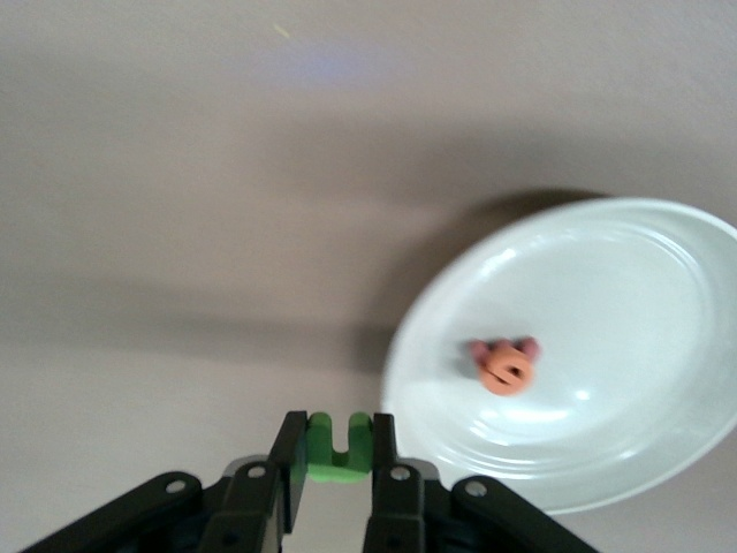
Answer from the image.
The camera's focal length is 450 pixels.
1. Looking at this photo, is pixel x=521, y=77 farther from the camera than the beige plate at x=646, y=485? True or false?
False
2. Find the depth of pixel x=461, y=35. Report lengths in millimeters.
174 millimeters
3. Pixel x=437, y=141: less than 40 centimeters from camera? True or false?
True
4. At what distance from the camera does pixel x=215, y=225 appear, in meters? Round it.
0.20 meters
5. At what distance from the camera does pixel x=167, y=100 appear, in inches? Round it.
7 inches
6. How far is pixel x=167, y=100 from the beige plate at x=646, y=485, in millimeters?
324 millimeters
